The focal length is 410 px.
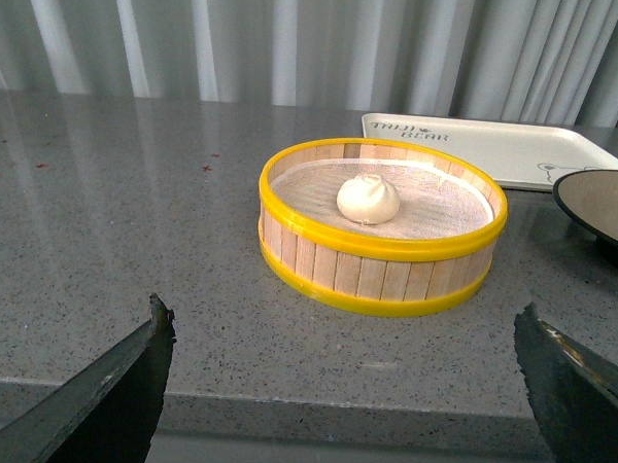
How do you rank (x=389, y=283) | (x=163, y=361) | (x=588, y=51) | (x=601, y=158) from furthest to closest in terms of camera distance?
1. (x=588, y=51)
2. (x=601, y=158)
3. (x=389, y=283)
4. (x=163, y=361)

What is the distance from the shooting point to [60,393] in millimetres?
69

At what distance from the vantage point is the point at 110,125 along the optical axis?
26.58 inches

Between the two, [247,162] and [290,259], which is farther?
[247,162]

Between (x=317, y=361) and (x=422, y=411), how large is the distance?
0.235 feet

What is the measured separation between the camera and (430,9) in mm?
736

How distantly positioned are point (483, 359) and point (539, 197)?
32.2cm

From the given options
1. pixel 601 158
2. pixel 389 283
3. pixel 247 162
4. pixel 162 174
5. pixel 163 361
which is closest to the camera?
pixel 163 361

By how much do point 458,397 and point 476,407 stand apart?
0.011 m

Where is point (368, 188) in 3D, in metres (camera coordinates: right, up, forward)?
(0.052, 0.038, 0.368)

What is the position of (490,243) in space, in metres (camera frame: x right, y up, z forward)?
(0.140, -0.009, 0.316)

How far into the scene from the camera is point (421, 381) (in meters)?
0.262

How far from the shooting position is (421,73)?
31.19 inches

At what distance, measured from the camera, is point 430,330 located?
302 millimetres

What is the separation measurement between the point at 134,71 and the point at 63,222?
0.497m

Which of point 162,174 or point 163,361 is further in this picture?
point 162,174

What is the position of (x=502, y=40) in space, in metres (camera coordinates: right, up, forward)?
(0.344, 0.340, 0.740)

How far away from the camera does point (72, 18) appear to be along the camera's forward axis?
75.9 centimetres

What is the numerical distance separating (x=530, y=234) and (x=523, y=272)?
3.15 inches

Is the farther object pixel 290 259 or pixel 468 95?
pixel 468 95

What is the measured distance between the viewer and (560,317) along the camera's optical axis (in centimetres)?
32.4

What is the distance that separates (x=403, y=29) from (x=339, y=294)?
62.4cm

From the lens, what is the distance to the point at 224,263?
1.174 feet
